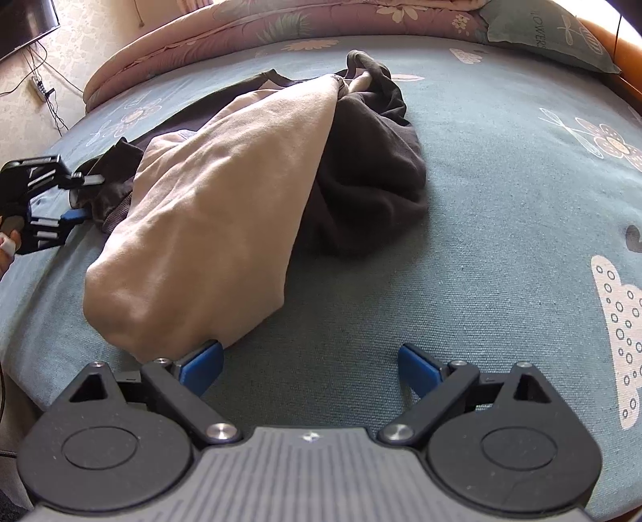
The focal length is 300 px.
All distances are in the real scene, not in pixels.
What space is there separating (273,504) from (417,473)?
26 millimetres

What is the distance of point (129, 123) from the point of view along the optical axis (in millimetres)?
510

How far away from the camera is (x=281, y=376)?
15.8 cm

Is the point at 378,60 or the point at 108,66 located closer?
the point at 378,60

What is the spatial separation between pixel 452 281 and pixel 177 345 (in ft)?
0.55

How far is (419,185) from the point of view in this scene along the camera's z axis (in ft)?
0.69

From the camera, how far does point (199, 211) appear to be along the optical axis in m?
0.15

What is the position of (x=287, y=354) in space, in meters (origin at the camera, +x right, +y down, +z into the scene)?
(-0.014, 0.044, 0.165)

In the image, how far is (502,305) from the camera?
0.509 ft

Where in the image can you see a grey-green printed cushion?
(549, 34)

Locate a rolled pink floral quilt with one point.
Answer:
(248, 28)

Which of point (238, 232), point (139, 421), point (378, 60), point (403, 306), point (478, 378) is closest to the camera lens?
point (139, 421)

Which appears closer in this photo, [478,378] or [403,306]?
[478,378]

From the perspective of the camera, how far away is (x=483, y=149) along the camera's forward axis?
24.2 cm

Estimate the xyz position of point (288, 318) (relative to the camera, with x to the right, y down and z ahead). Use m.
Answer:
(-0.014, 0.026, 0.178)

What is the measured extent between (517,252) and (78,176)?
0.43 metres

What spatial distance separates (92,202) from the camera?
0.28 m

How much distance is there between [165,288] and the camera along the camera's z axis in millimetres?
144

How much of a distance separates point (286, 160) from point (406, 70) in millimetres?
414
